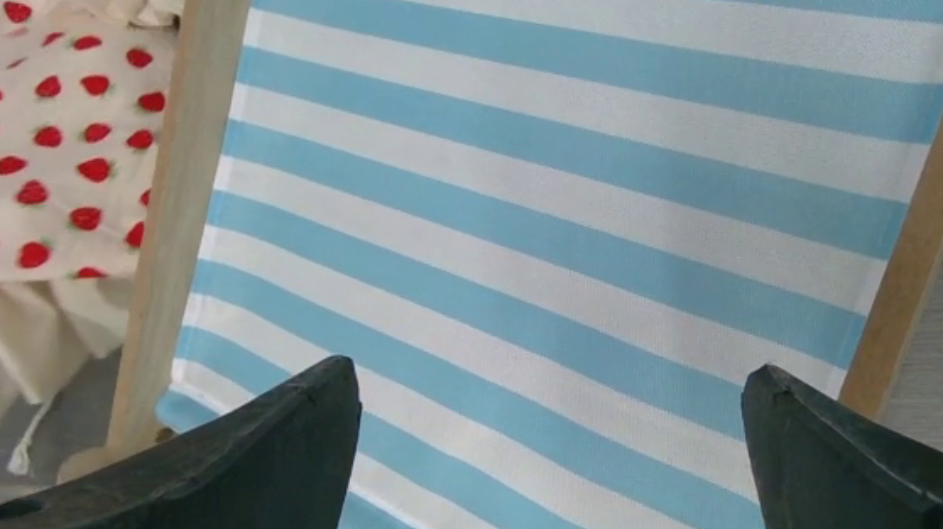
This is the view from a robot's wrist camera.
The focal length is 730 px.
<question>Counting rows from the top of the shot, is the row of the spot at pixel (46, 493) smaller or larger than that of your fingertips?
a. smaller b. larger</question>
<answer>b</answer>
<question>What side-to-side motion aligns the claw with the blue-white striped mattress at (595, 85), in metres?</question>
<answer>0.017 metres right</answer>
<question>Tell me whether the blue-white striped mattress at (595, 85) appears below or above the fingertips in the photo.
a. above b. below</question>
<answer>a</answer>
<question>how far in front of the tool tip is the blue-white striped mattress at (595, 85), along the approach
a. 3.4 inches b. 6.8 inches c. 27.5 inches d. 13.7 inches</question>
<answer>b</answer>
